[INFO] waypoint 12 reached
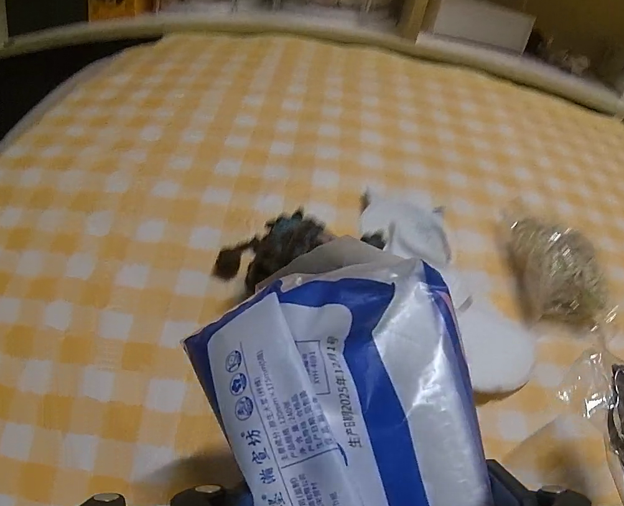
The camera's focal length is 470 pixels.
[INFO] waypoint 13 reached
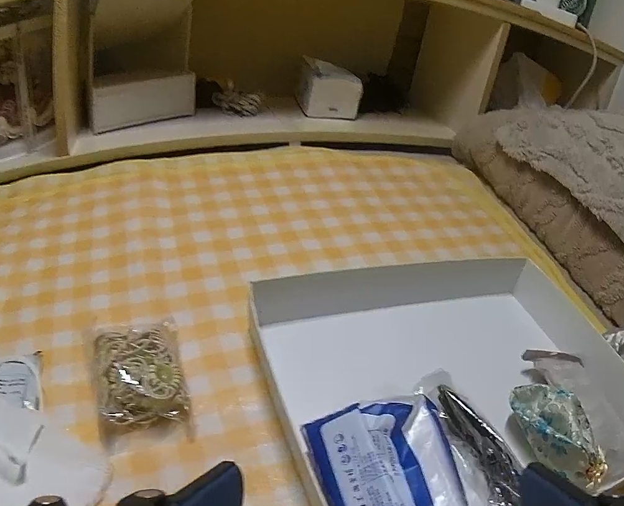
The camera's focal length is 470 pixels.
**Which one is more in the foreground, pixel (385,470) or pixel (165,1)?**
Pixel (385,470)

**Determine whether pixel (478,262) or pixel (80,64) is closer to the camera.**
Pixel (478,262)

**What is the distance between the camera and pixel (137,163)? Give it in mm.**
622 mm

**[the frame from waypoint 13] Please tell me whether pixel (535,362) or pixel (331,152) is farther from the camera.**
Pixel (331,152)

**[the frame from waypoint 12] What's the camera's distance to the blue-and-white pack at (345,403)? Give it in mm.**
103 mm

